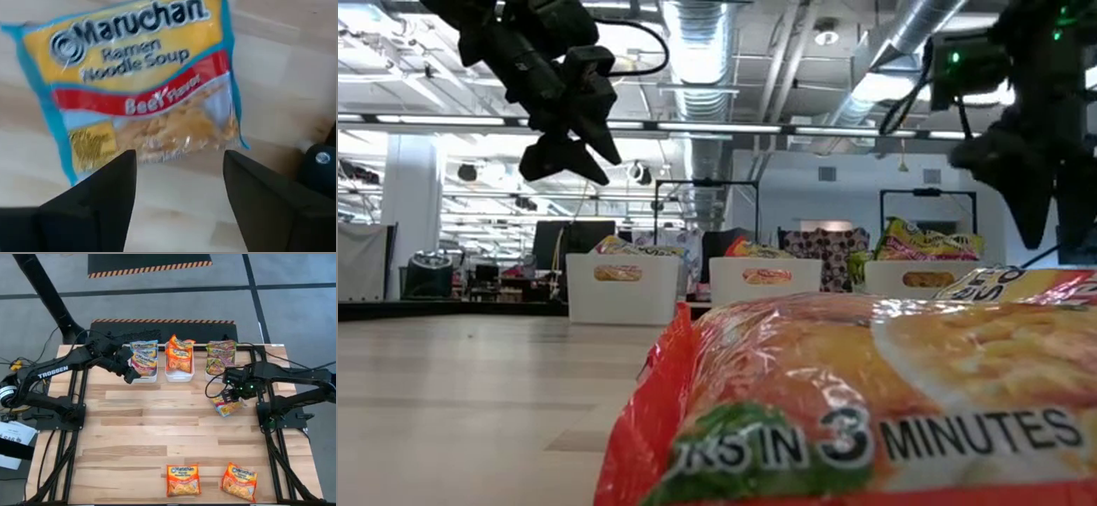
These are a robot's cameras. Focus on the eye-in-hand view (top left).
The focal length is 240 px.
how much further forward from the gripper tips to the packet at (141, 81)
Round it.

Depth-wise, along the approach, the packet at (141, 81) lies in front of the fingers by 0.06 meters.

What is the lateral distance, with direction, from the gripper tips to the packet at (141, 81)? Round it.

Lining my fingers up with the packet at (141, 81) takes a sideways move of 0.02 meters left.

